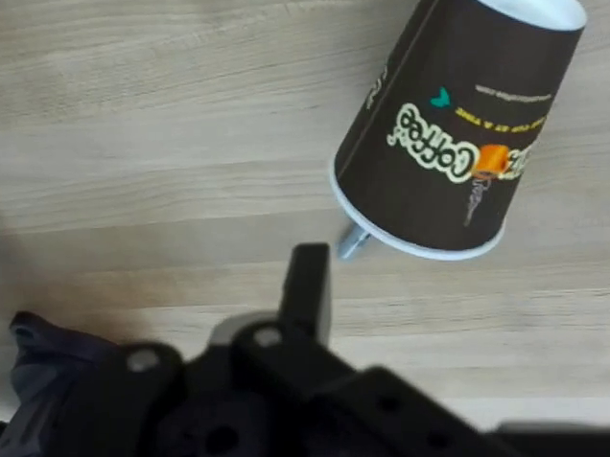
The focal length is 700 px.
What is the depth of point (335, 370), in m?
0.106
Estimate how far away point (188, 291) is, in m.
0.492
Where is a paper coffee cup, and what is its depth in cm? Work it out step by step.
Location: (443, 134)
Edge pixels: (380, 74), (537, 137)
Size in the image = √((537 - 380)² + (137 - 74)²) = 169 px
Real size ≈ 6.7 cm
Distance = focal length · real size / size in the image = 700 · 6.7 / 169 = 27.8 cm
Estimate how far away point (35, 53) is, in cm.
36.2
